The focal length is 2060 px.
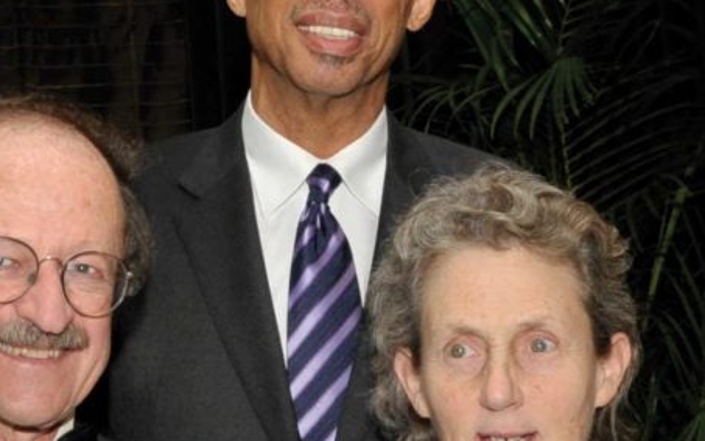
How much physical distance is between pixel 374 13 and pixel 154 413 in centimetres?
74

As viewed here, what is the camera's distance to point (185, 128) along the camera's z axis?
5393mm

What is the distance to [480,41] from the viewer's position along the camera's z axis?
447cm

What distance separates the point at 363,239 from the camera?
328cm

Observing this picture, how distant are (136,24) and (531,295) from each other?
301cm

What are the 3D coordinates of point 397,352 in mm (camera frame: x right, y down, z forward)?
(60, 174, 2711)

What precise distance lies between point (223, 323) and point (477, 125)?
4.95ft

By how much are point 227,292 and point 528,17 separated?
4.93ft

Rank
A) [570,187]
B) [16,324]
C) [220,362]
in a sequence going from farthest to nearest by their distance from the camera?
[570,187], [220,362], [16,324]

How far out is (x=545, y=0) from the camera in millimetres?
4613

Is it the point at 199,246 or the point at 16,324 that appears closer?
the point at 16,324

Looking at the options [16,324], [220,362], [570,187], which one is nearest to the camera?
[16,324]

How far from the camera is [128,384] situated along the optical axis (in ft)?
10.4

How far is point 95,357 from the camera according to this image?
259 centimetres

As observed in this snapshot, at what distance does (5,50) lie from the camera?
5.29 m

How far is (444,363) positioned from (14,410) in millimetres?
539

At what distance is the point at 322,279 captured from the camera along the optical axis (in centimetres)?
319

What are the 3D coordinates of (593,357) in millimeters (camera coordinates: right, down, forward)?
(307, 175, 2626)

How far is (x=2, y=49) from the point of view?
5.29m

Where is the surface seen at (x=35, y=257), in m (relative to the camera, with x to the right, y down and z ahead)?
(-0.39, 0.05, 2.51)

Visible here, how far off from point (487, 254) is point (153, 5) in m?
2.97

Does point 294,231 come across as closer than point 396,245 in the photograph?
No

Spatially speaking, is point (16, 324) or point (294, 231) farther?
point (294, 231)
